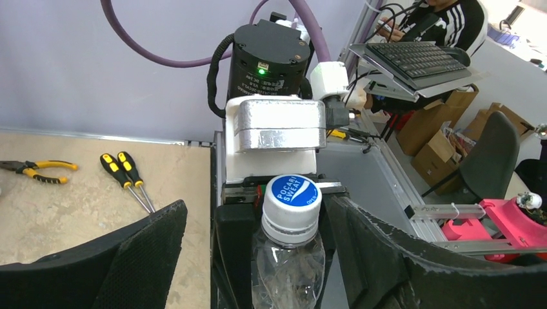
Q1. Where is the bottle located with respect to the camera? Answer as x, y, z in centimetres, with axes x forward, y left, z up.
A1. [15.5, -0.6, -4.8]

